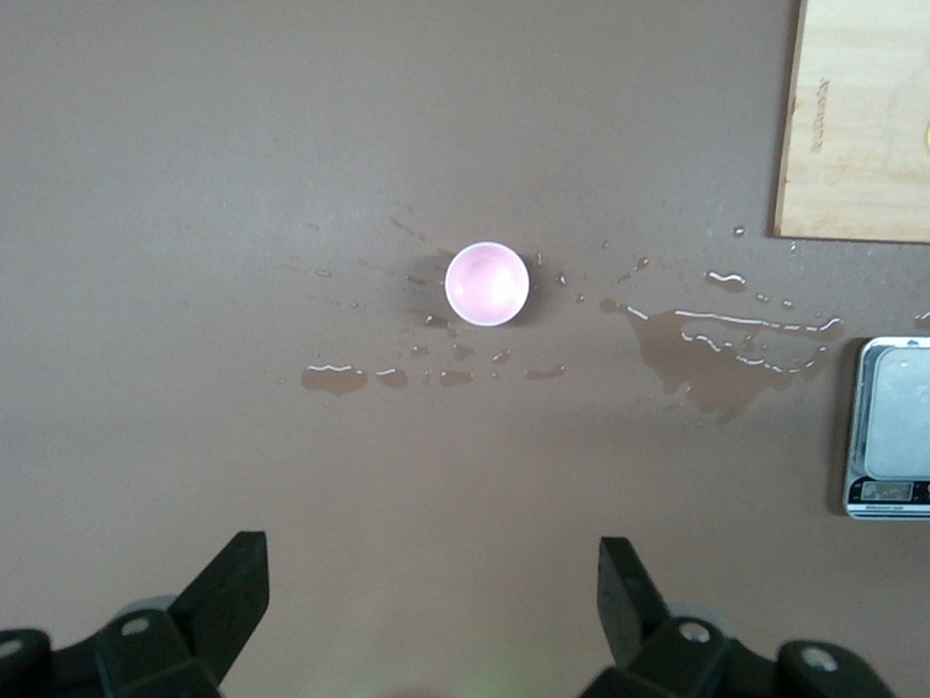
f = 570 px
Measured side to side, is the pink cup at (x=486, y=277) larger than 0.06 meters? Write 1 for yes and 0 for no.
1
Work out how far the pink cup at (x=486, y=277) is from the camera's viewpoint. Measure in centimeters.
55.2
